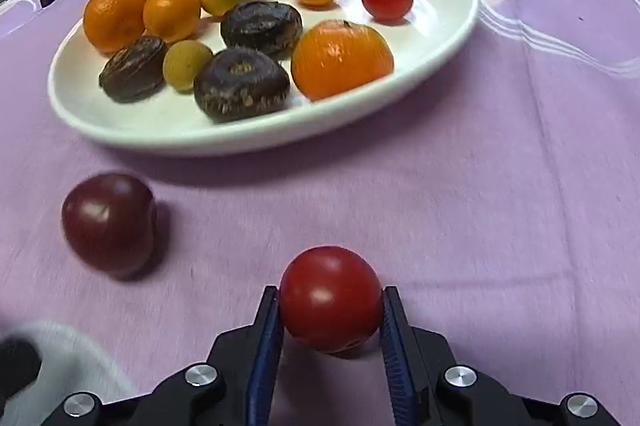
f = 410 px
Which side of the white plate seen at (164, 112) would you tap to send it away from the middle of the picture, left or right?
right

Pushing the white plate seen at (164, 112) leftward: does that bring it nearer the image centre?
no

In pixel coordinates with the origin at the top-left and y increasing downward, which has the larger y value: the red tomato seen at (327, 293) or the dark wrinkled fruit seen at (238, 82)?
the red tomato

